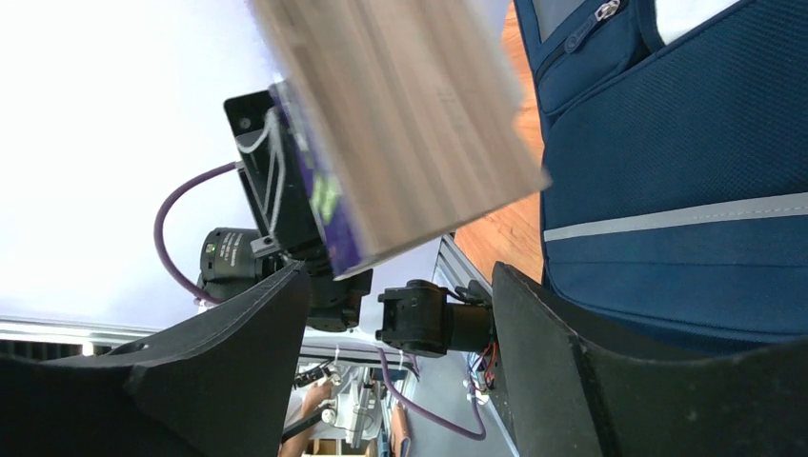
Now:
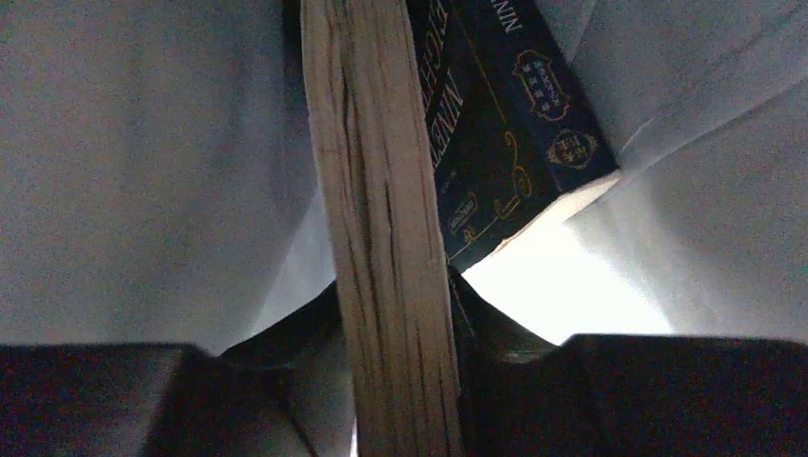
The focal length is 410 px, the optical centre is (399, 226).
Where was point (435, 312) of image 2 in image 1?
moved
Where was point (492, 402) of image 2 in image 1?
on the gripper
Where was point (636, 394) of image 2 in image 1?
on the gripper
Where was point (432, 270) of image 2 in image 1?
moved
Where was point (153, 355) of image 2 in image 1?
on the gripper
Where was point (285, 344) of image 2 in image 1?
on the gripper
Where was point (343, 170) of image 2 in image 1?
moved
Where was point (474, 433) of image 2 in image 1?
on the gripper
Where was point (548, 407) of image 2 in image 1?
on the gripper
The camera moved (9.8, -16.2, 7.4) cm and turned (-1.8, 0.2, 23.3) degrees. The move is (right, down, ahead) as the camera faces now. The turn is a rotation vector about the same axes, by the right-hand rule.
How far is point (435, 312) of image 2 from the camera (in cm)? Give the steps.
Match in image 1: it moved, so can't triangulate
Estimated depth ~ 8.3 cm
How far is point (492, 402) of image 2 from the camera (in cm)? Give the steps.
Match in image 1: it moves with the camera, so can't triangulate
Estimated depth ~ 6.2 cm
